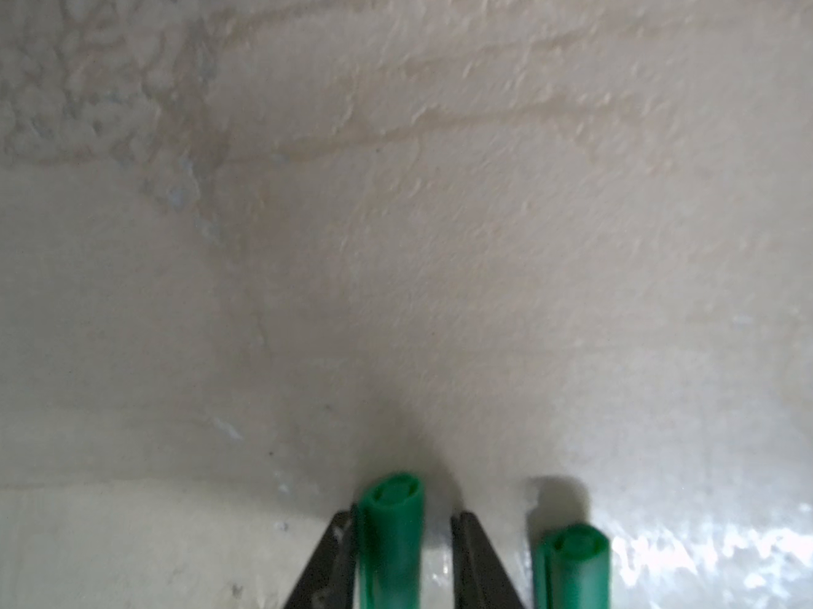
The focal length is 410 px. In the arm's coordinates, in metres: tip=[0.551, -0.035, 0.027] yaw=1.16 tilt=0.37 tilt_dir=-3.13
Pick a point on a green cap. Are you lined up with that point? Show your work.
Green cap: at (392, 570)
Where the gripper would land: (408, 536)
Gap right in the picture ≈ -0.003 m
Gap up in the picture ≈ -0.005 m
Picture right, in the arm's axes = (cos(yaw), sin(yaw)) = (cos(1.16), sin(1.16)) = (0.399, 0.917)
Picture up, in the arm's axes = (-sin(yaw), cos(yaw)) = (-0.917, 0.399)
Move = gap right × picture right + gap up × picture up = -0.003 × (0.399, 0.917) + (-0.005) × (-0.917, 0.399) = (0.003, -0.005) m
Target = tip + move = (0.551, -0.035) + (0.003, -0.005) = (0.554, -0.040) m
Distance to move = √(0.003² + (-0.005)²) = 0.006 m
Lined up (within 0.02 m)? 0.006 < 0.02, so yes
